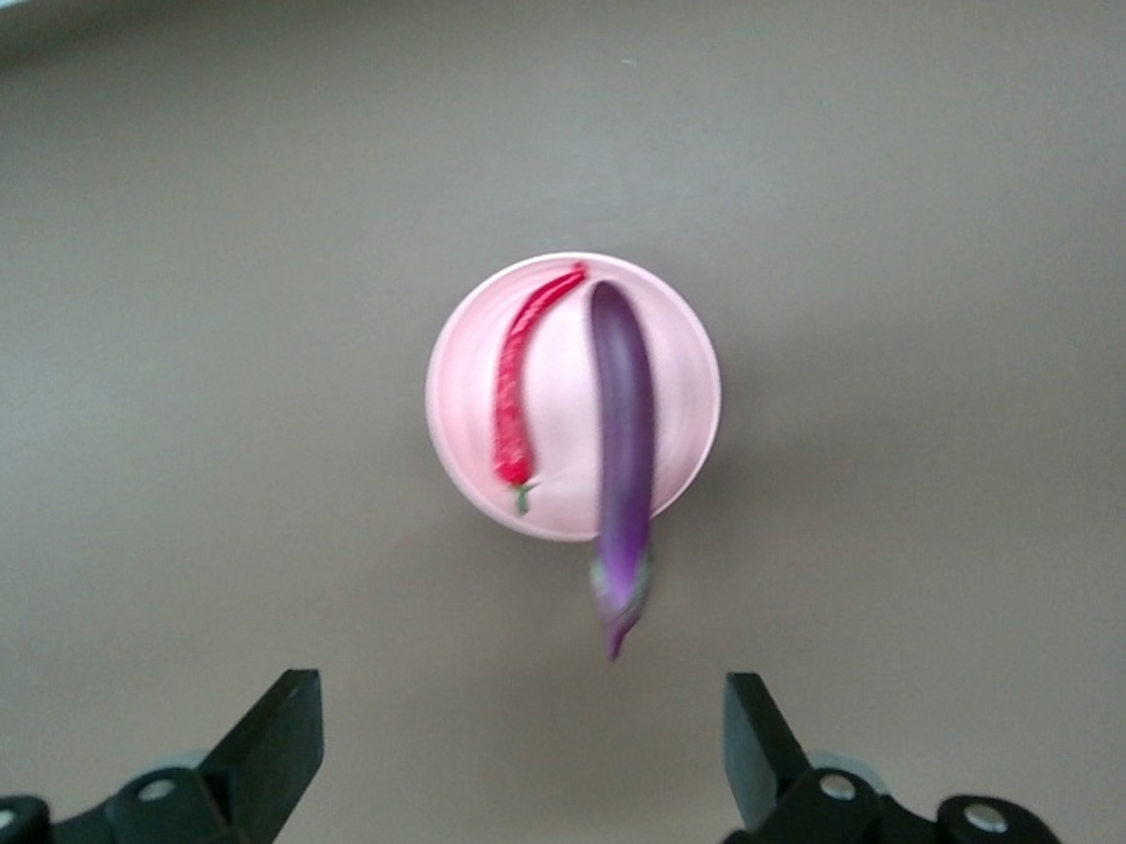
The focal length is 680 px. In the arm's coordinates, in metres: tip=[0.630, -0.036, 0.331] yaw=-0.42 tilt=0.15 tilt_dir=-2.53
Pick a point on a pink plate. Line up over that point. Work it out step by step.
Pink plate: at (560, 385)
Where the gripper would land: (590, 415)
Gap right in the picture ≈ -0.021 m
Gap up in the picture ≈ 0.021 m
Picture right, in the arm's axes = (cos(yaw), sin(yaw)) = (cos(-0.42), sin(-0.42)) = (0.913, -0.408)
Picture up, in the arm's axes = (-sin(yaw), cos(yaw)) = (0.408, 0.913)
Move = gap right × picture right + gap up × picture up = -0.021 × (0.913, -0.408) + 0.021 × (0.408, 0.913) = (-0.011, 0.028) m
Target = tip + move = (0.630, -0.036) + (-0.011, 0.028) = (0.619, -0.008) m
Distance to move = √((-0.011)² + 0.028²) = 0.030 m
Lined up to begin with (within 0.02 m)? 0.030 ≥ 0.02, so no
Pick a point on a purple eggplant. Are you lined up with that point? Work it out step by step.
Purple eggplant: at (627, 412)
Where the gripper would land: (590, 415)
Gap right in the picture ≈ 0.026 m
Gap up in the picture ≈ 0.013 m
Picture right, in the arm's axes = (cos(yaw), sin(yaw)) = (cos(-0.42), sin(-0.42)) = (0.913, -0.408)
Picture up, in the arm's axes = (-sin(yaw), cos(yaw)) = (0.408, 0.913)
Move = gap right × picture right + gap up × picture up = 0.026 × (0.913, -0.408) + 0.013 × (0.408, 0.913) = (0.029, 0.001) m
Target = tip + move = (0.630, -0.036) + (0.029, 0.001) = (0.659, -0.035) m
Distance to move = √(0.029² + 0.001²) = 0.029 m
Lined up (within 0.02 m)? 0.029 ≥ 0.02, so no
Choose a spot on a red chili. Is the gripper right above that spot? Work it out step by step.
Red chili: at (514, 461)
Where the gripper would land: (590, 415)
Gap right in the picture ≈ -0.053 m
Gap up in the picture ≈ -0.029 m
Picture right, in the arm's axes = (cos(yaw), sin(yaw)) = (cos(-0.42), sin(-0.42)) = (0.913, -0.408)
Picture up, in the arm's axes = (-sin(yaw), cos(yaw)) = (0.408, 0.913)
Move = gap right × picture right + gap up × picture up = -0.053 × (0.913, -0.408) + (-0.029) × (0.408, 0.913) = (-0.060, -0.005) m
Target = tip + move = (0.630, -0.036) + (-0.060, -0.005) = (0.570, -0.041) m
Distance to move = √((-0.060)² + (-0.005)²) = 0.060 m
Lined up (within 0.02 m)? 0.060 ≥ 0.02, so no
